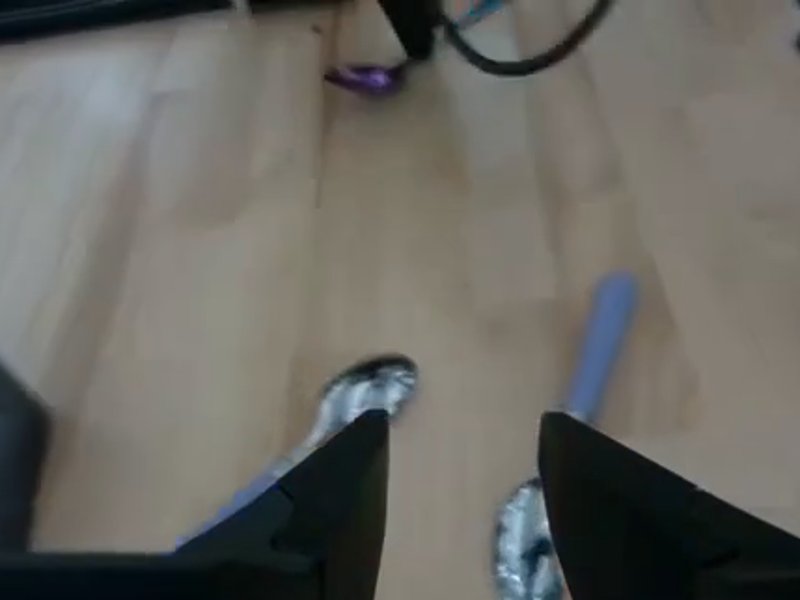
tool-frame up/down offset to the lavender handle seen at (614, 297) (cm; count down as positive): +2.5
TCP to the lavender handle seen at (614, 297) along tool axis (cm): 18.9
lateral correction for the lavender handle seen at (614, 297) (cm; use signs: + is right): +8.5
